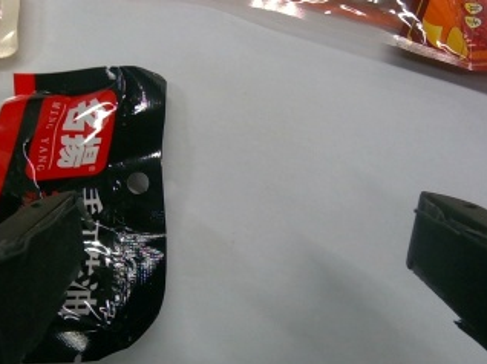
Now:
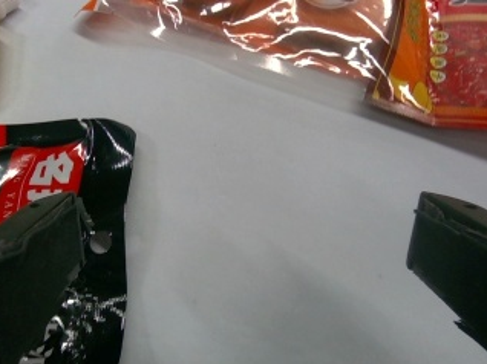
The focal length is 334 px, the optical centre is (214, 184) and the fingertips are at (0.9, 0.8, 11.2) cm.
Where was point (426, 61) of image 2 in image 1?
[460, 7]
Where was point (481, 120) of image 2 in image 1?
out of view
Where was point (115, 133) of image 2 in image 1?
[145, 82]
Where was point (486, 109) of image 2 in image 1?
out of view
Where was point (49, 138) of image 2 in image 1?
[79, 86]
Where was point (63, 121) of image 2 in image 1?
[92, 69]
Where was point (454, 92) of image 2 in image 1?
out of view
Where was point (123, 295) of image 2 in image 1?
[163, 233]
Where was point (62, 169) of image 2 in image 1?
[94, 115]
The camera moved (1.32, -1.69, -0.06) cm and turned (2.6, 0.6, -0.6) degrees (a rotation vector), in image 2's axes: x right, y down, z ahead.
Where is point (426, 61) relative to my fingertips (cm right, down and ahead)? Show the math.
Match in image 1: (460, 7)
Lens distortion: small
Without the rotation = (460, 7) rotated by (-2.6, -0.6, 0.6) degrees = (451, 30)
Parallax in y = 30 - 61 = -31 px
Pixels from centre = 30 - 184 = -154 px
Depth = (focal length × move down - pixels from centre × move ahead) / parallax = (334 × (-1.69) - (-154) × (-0.06)) / (-31) = (-564.46 - 9.24) / (-31) = -573.7 / (-31) = 18.5 cm
Right of the camera ≈ 11.9 cm
Down from the camera ≈ -6.9 cm
Offset = (right, down, depth) - fingertips = (11.9, -6.9, 18.5) - (0.9, 0.8, 11.2) = (11.0, -7.7, 7.3) cm
Is that point where the fingertips would close? no
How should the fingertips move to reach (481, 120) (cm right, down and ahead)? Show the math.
Match in image 1: out of view, so can't triangulate
Depth by eye ≈ 15.2 cm
Right of the camera ≈ 12.3 cm
Down from the camera ≈ -3.0 cm
Offset = (right, down, depth) - fingertips = (12.3, -3.0, 15.2) - (0.9, 0.8, 11.2) = (11.4, -3.8, 4.0) cm
Is that point where the fingertips would close? no
